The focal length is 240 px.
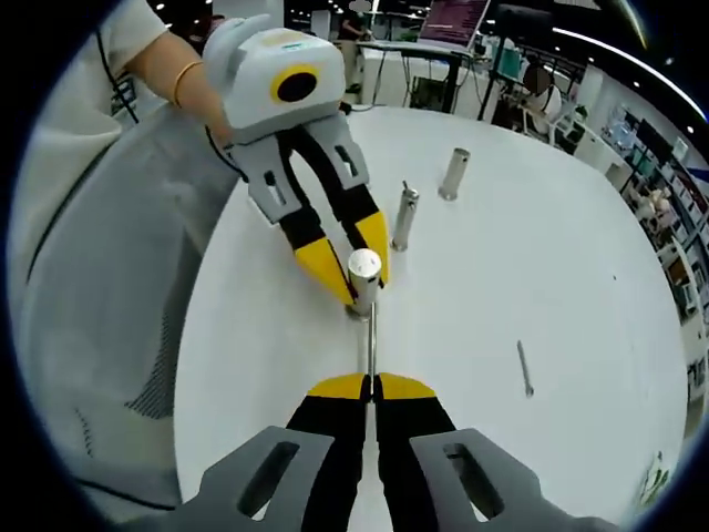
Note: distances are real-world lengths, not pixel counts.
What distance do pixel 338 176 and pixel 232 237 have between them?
0.147m

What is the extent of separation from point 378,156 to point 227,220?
8.71 inches

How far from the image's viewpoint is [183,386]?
0.438 feet

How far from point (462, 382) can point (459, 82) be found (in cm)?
211.9

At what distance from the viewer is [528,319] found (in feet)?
0.610

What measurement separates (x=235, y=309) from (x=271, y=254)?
6.3 centimetres

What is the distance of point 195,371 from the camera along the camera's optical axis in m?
0.143

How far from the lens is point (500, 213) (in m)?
0.265

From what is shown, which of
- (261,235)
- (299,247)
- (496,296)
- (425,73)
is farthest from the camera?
(425,73)

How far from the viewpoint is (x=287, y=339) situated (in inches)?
6.62

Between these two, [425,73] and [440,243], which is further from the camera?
[425,73]

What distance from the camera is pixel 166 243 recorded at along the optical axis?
0.188m

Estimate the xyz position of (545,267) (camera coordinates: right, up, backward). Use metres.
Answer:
(0.216, 0.004, -0.223)

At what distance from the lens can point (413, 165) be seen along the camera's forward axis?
305mm

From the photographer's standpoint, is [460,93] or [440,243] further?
[460,93]

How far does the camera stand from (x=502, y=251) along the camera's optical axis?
0.230m

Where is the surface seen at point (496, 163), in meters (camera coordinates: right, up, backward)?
(0.235, 0.194, -0.345)
